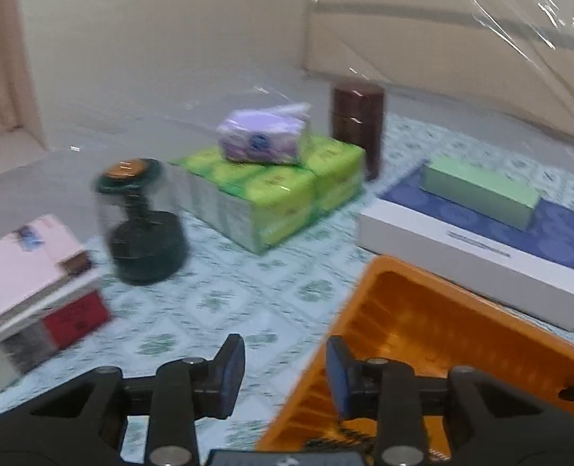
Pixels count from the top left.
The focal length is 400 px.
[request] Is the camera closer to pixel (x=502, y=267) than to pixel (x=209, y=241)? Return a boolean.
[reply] true
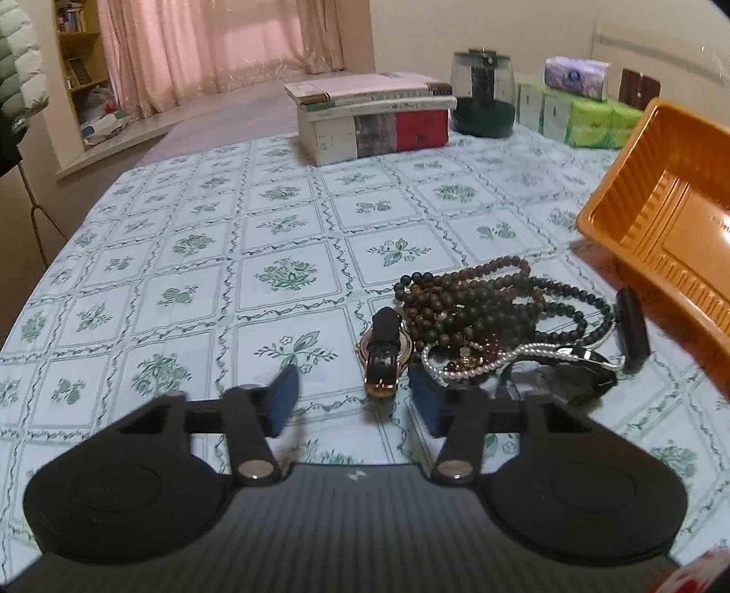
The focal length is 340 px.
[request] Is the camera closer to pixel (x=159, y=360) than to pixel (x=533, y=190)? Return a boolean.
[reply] true
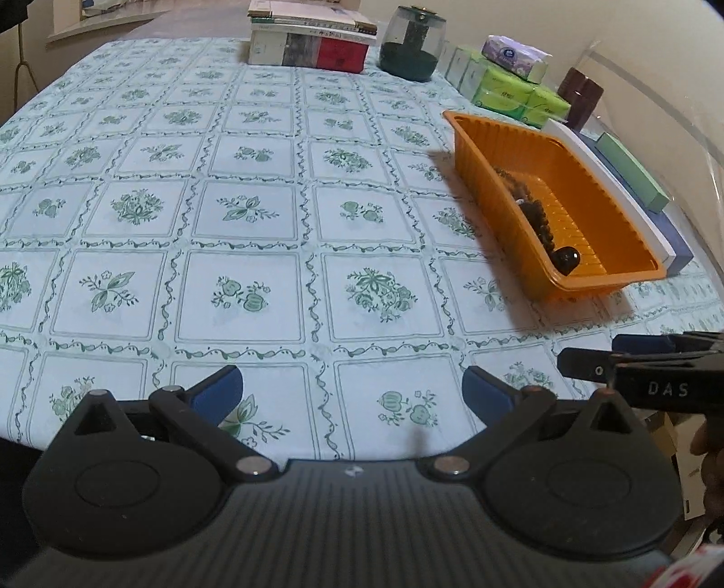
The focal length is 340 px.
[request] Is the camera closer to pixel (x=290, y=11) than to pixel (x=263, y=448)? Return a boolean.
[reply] false
